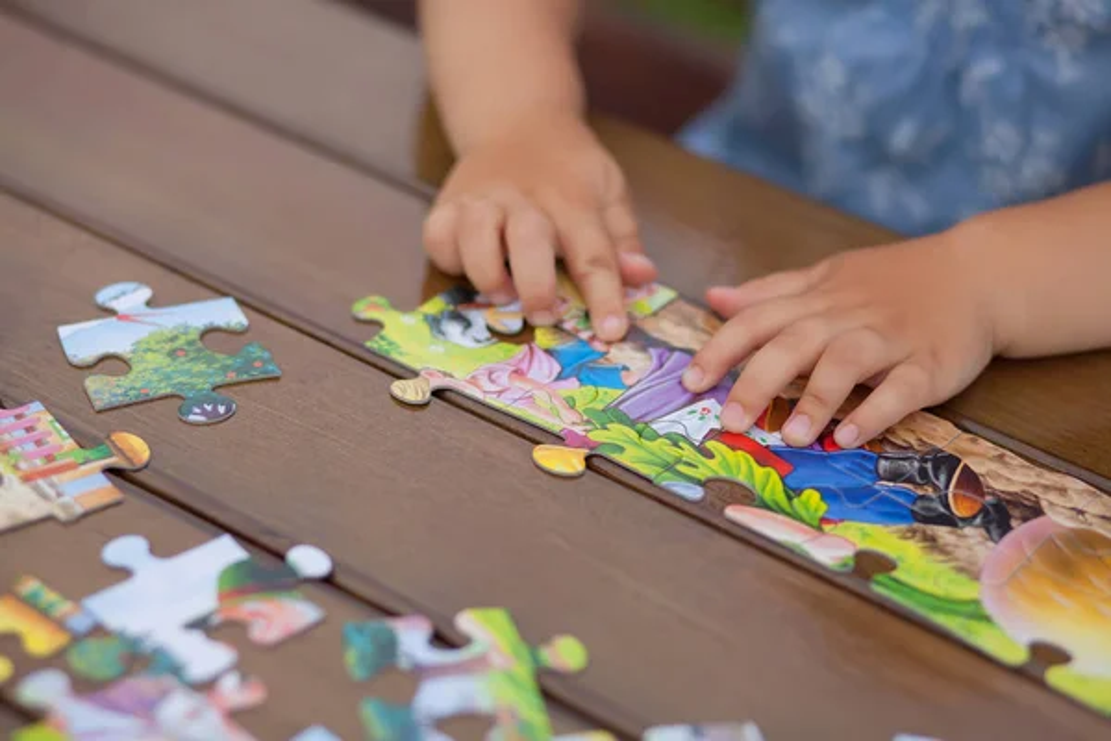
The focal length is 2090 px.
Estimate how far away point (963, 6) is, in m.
0.714
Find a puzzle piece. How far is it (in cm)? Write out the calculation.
Position in the image: (204, 599)
Edge pixels: (82, 602), (313, 604)
Span in the image = √((313 − 82)² + (604 − 602)²) = 231 px
Physical span ≈ 5.5 cm
Depth = focal length × physical span ÷ span in the image = 2090 × 5.5 ÷ 231 = 49.8 cm
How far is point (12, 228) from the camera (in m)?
0.614
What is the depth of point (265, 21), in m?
0.745
